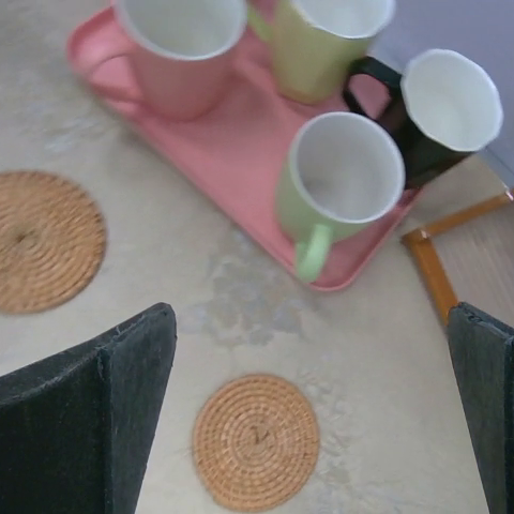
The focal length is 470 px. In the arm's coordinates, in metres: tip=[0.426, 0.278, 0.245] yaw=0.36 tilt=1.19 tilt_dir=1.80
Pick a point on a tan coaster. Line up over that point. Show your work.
Tan coaster: at (21, 229)
Going straight down, the gripper lands at: (226, 360)
Offset right in the image ≈ -0.153 m
Offset up in the image ≈ 0.090 m
Image right, in the arm's axes = (cos(yaw), sin(yaw)) = (cos(0.36), sin(0.36)) = (0.936, 0.352)
Image up, in the arm's axes = (-sin(yaw), cos(yaw)) = (-0.352, 0.936)
Move = offset right × image right + offset up × image up = -0.153 × (0.936, 0.352) + 0.090 × (-0.352, 0.936) = (-0.175, 0.030) m
New position = tip + move = (0.426, 0.278) + (-0.175, 0.030) = (0.251, 0.308) m
Length of the move = √((-0.175)² + 0.030²) = 0.178 m
Already lined up (within 0.02 m)? 0.178 ≥ 0.02, so no
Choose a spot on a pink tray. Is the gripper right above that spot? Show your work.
Pink tray: at (226, 149)
Going straight down, the gripper lands at: (226, 360)
Offset right in the image ≈ -0.009 m
Offset up in the image ≈ 0.177 m
Image right, in the arm's axes = (cos(yaw), sin(yaw)) = (cos(0.36), sin(0.36)) = (0.936, 0.352)
Image up, in the arm's axes = (-sin(yaw), cos(yaw)) = (-0.352, 0.936)
Move = offset right × image right + offset up × image up = -0.009 × (0.936, 0.352) + 0.177 × (-0.352, 0.936) = (-0.071, 0.163) m
New position = tip + move = (0.426, 0.278) + (-0.071, 0.163) = (0.355, 0.441) m
Length of the move = √((-0.071)² + 0.163²) = 0.178 m
Lined up (within 0.02 m)? 0.178 ≥ 0.02, so no
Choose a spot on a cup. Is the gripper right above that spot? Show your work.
Cup: at (339, 186)
Going straight down, the gripper lands at: (226, 360)
Offset right in the image ≈ 0.082 m
Offset up in the image ≈ 0.141 m
Image right, in the arm's axes = (cos(yaw), sin(yaw)) = (cos(0.36), sin(0.36)) = (0.936, 0.352)
Image up, in the arm's axes = (-sin(yaw), cos(yaw)) = (-0.352, 0.936)
Move = offset right × image right + offset up × image up = 0.082 × (0.936, 0.352) + 0.141 × (-0.352, 0.936) = (0.027, 0.161) m
New position = tip + move = (0.426, 0.278) + (0.027, 0.161) = (0.453, 0.439) m
Length of the move = √(0.027² + 0.161²) = 0.163 m
Lined up (within 0.02 m)? 0.163 ≥ 0.02, so no
